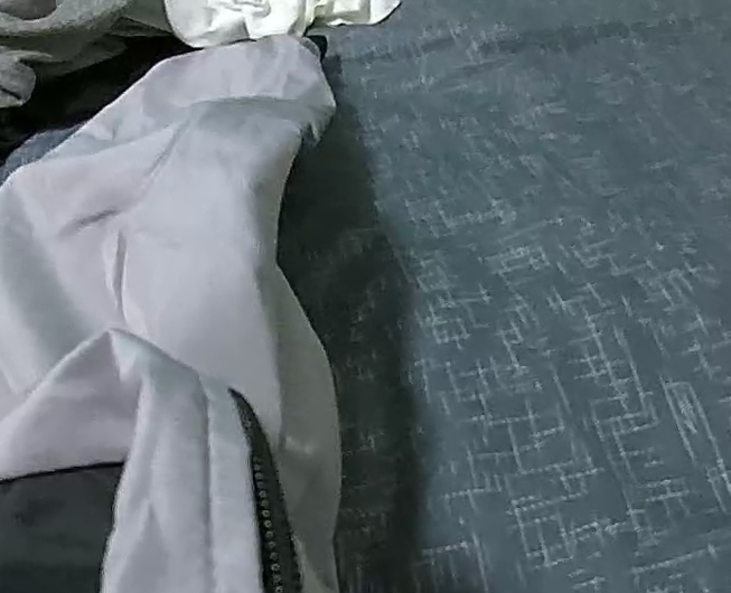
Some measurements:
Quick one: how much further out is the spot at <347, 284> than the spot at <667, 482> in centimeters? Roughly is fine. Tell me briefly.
About 8 cm.
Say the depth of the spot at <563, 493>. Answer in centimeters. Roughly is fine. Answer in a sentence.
The depth is 19 cm.
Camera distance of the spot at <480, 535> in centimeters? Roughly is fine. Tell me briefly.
About 19 cm.
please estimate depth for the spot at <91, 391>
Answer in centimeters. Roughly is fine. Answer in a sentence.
The camera is 13 cm from the spot at <91, 391>.
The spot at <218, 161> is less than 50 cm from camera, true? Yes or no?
yes
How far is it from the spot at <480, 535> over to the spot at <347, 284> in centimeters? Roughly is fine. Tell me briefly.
Around 11 cm, point to point.
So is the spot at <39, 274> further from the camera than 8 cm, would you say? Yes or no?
yes
